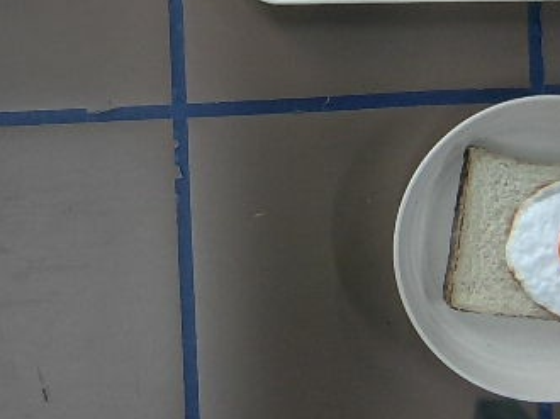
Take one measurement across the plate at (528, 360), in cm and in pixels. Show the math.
Physical size ≈ 20.0 cm
Edges: (548, 95), (548, 401)
Apparent size = 401 - 95 = 306 px
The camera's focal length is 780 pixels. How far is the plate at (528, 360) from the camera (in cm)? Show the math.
Distance from the camera = focal length × physical size / apparent size = 780 × 20.0 / 306 = 51.0 cm
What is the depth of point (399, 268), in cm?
50.8
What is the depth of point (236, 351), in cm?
54.4
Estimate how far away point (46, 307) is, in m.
0.549
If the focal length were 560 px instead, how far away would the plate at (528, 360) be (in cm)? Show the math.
Distance from the camera = focal length × physical size / apparent size = 560 × 20.0 / 306 = 36.6 cm
